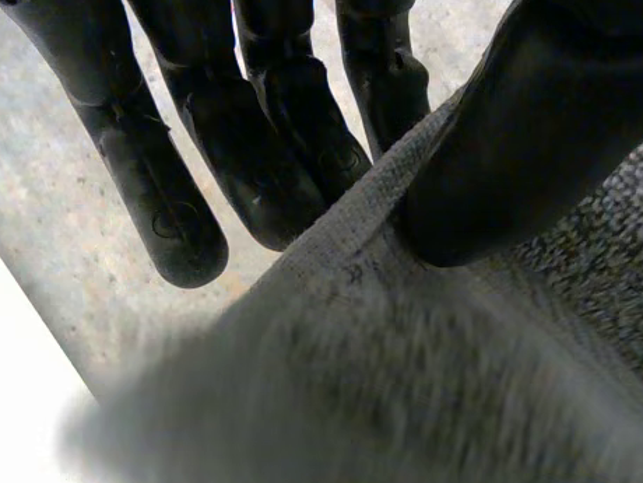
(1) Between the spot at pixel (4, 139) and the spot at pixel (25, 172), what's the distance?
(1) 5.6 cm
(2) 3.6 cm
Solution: (1)
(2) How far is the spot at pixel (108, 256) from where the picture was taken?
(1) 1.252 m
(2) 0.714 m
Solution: (2)
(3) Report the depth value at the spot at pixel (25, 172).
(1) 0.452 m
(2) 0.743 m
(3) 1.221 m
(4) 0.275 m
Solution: (2)
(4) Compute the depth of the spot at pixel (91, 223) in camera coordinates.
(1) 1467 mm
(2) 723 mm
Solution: (2)
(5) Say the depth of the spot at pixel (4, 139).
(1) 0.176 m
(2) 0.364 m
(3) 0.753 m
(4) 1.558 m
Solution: (3)
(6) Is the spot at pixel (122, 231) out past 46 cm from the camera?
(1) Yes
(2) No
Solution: (1)
